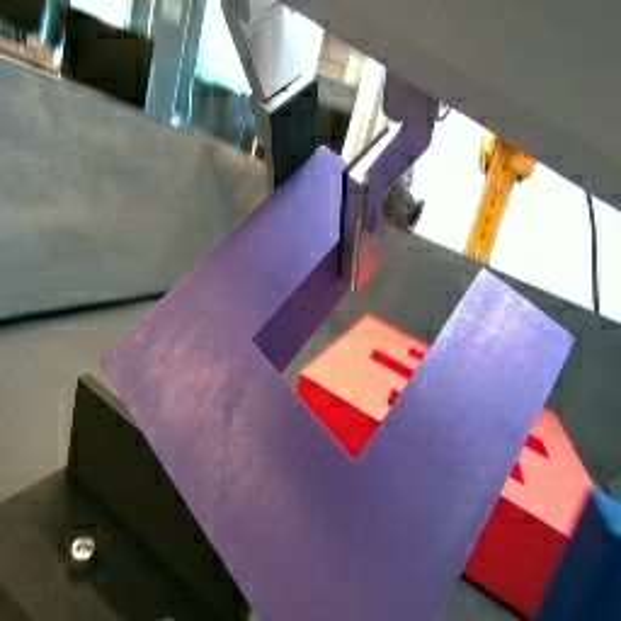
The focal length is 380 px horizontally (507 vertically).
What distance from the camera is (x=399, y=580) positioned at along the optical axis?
0.12 metres

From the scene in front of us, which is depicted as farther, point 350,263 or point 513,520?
point 513,520

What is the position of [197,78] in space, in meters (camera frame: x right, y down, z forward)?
(-0.771, -1.265, 2.739)

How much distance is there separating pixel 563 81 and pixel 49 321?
1.253ft

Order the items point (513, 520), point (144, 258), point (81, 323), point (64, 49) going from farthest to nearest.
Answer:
point (64, 49), point (144, 258), point (81, 323), point (513, 520)

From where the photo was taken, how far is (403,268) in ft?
1.84

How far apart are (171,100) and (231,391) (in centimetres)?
303.8

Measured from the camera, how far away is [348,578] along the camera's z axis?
0.408ft

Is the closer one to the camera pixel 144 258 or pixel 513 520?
pixel 513 520

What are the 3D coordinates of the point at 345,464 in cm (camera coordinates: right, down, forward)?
(1.6, 4.3, 14.0)

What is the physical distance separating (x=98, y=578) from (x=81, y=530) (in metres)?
0.02

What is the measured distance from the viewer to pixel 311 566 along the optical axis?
0.13m

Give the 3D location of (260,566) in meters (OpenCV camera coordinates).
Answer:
(-0.015, 0.065, 0.128)

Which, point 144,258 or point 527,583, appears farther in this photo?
point 144,258

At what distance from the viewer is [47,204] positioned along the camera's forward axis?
1.194 feet

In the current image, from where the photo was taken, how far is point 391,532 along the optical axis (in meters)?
0.13

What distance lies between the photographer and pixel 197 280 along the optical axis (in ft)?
0.60

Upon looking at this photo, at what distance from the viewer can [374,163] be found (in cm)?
16.0

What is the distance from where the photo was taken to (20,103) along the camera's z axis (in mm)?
374

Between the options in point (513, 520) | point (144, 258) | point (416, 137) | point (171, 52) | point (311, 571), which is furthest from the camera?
point (171, 52)

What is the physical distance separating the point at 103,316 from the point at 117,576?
24.9cm

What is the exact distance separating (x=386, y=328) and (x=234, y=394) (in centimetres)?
35.1

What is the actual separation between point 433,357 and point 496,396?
0.086 ft
